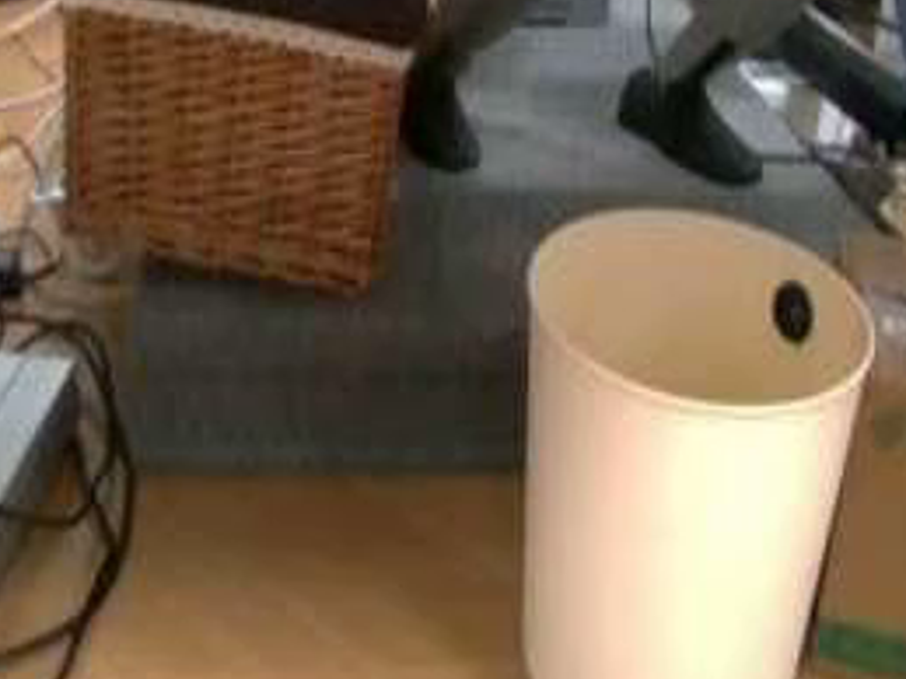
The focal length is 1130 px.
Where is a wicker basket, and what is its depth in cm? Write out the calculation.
Location: (225, 134)
Opposite edges: (66, 112), (393, 172)
Apparent span = √((393 − 66)² + (172 − 112)²) = 332 px
Physical span ≈ 29.5 cm
Depth = focal length × physical span ÷ apparent span = 1130 × 29.5 ÷ 332 = 100.4 cm
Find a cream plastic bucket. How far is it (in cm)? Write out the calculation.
Location: (687, 425)
Opposite edges: (530, 500), (834, 504)
Apparent span = √((834 − 530)² + (504 − 500)²) = 304 px
Physical span ≈ 19.4 cm
Depth = focal length × physical span ÷ apparent span = 1130 × 19.4 ÷ 304 = 72.1 cm
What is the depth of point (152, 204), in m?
1.040
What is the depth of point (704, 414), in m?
0.662
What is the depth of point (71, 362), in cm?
108.9
